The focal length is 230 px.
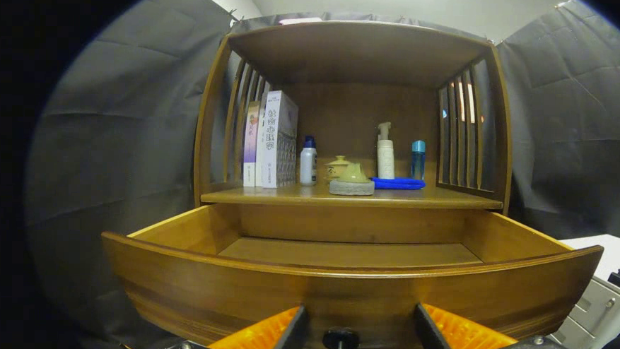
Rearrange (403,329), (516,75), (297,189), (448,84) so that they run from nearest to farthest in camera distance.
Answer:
1. (403,329)
2. (297,189)
3. (448,84)
4. (516,75)

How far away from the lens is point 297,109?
2.072ft

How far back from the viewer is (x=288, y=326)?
0.323 feet

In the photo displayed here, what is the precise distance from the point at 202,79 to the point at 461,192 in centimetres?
123.2

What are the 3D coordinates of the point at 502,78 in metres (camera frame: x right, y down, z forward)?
(0.339, -0.238, 0.288)

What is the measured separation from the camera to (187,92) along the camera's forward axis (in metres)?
0.93

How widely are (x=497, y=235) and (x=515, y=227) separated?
0.186 feet

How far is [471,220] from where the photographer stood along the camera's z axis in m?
0.36

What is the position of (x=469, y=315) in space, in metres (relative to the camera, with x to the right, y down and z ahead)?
(0.107, 0.110, 0.102)

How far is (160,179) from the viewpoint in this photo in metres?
0.80

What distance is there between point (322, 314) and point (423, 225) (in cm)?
35.8

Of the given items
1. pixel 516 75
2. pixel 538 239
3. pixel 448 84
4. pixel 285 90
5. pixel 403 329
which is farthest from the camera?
pixel 516 75

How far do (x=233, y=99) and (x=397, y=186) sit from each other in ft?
1.42

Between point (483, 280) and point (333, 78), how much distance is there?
0.68m

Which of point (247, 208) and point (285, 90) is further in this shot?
point (285, 90)

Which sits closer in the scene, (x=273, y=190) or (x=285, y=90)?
(x=273, y=190)

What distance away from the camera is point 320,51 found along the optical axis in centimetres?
47.5

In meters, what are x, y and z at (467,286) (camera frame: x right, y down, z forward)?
(0.098, 0.079, 0.104)

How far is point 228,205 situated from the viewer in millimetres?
429

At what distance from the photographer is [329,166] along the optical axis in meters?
0.57

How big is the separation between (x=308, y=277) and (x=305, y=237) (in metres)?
0.33

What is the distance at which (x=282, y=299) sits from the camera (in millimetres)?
129

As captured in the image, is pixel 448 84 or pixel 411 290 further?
pixel 448 84
